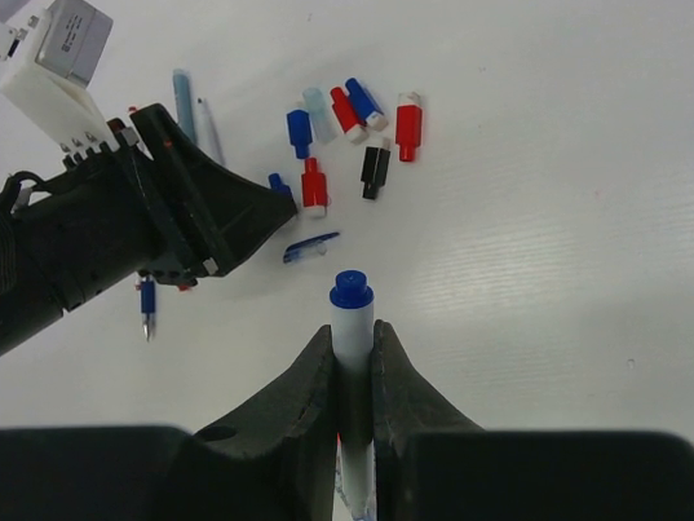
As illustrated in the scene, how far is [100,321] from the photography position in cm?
51.2

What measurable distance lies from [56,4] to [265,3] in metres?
0.183

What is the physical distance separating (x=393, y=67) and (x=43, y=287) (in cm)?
23.8

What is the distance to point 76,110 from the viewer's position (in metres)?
0.257

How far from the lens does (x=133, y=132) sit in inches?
10.52

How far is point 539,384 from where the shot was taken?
0.902 feet

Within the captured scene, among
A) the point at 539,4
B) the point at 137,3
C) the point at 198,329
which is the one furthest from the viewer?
the point at 137,3

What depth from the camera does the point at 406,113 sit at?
1.034 ft

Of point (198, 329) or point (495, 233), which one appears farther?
point (198, 329)

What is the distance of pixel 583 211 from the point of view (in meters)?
0.265

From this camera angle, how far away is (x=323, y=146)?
363 mm

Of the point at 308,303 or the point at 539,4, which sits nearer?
the point at 539,4

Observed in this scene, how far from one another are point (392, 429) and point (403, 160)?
264mm

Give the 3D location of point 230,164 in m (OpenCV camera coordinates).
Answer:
(-0.092, -0.076, 0.414)

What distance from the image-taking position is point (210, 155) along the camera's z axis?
0.427m

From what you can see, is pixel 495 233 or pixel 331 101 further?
pixel 331 101

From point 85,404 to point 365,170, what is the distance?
1.282 feet

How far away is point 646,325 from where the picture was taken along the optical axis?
246 mm

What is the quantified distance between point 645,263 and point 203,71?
0.366 meters

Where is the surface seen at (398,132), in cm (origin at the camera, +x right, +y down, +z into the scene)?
(3.2, -7.9, 31.7)

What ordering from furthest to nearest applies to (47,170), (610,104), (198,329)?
(47,170) > (198,329) > (610,104)

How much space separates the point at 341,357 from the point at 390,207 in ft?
0.720

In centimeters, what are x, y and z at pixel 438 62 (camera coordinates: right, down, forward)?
(5.7, -12.3, 31.5)
